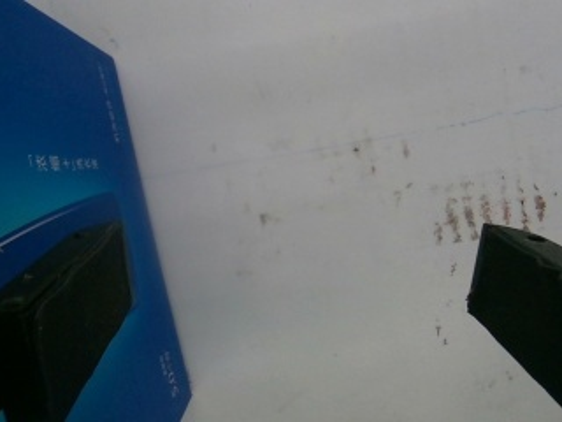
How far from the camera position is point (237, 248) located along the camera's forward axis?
0.264 metres

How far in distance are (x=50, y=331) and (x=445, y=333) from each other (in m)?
0.267

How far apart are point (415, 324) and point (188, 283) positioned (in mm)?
161

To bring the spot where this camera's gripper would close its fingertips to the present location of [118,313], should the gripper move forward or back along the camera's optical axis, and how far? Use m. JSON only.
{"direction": "back", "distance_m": 0.024}

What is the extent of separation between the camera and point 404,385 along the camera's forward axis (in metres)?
0.276

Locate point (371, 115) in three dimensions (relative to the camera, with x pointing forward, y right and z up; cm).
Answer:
(25.0, 5.8, 6.2)

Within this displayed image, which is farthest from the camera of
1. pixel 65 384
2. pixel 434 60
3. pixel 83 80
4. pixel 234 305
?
pixel 234 305

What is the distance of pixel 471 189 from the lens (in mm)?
256

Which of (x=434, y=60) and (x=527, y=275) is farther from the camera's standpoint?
(x=434, y=60)

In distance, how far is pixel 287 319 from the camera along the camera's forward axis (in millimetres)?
271

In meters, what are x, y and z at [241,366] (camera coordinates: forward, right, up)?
(0.277, -0.029, -0.114)

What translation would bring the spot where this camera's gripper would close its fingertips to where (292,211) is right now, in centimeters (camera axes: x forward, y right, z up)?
(14.6, 0.4, 0.7)

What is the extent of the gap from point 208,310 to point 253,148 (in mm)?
119

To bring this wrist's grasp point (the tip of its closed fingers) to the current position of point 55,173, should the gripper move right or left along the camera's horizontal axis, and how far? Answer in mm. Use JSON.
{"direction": "left", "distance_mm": 101}

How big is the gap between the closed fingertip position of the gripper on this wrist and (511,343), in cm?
5.9

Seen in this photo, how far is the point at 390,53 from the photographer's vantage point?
245 mm

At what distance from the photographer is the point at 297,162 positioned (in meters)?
0.255

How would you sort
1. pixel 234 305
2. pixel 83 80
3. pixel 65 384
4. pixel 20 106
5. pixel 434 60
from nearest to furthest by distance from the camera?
pixel 65 384 → pixel 20 106 → pixel 83 80 → pixel 434 60 → pixel 234 305

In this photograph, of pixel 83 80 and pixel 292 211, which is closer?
pixel 83 80

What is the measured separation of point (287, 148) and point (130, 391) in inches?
6.66

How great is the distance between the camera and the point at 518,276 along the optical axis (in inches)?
3.28

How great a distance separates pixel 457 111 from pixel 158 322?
0.771ft

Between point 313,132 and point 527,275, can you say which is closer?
point 527,275

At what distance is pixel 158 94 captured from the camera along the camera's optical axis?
0.823 ft

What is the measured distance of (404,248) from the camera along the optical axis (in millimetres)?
262

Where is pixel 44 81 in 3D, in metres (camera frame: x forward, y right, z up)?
(0.164, -0.106, 0.058)

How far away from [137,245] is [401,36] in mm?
211
